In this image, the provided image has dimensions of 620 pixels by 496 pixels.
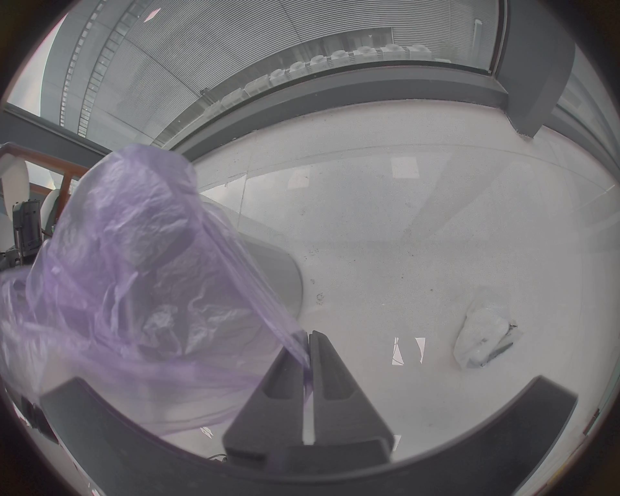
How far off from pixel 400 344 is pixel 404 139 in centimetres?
34.5

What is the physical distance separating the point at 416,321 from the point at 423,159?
10.43 inches

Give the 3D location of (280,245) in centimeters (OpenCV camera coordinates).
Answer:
(-5.3, -0.4, 30.5)

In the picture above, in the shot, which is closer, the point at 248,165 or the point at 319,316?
the point at 319,316

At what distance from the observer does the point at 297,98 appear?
0.984ft

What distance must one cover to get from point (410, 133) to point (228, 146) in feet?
1.579

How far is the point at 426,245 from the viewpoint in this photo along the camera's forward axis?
0.712 ft

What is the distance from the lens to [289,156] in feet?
1.098

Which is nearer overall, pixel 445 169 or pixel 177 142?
pixel 445 169

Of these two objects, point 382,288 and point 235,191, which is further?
point 235,191

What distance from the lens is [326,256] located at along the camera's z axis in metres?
0.271

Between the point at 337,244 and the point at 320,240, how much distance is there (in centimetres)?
3.0

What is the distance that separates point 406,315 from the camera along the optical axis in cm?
21.2

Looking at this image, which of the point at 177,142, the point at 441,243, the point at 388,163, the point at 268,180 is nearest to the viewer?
the point at 441,243

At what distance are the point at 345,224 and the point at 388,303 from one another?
0.452 ft

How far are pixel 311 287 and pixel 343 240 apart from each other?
92mm

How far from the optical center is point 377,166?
26.3cm

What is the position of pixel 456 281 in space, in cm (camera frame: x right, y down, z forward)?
(21.3, 4.7, 19.2)

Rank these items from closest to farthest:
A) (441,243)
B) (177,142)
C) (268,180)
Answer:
(441,243) → (268,180) → (177,142)

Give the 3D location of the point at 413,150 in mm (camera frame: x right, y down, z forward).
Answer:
(185, -172, 243)

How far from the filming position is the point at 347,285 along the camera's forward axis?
0.250m

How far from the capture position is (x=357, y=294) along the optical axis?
0.798ft

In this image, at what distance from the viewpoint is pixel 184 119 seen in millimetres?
391
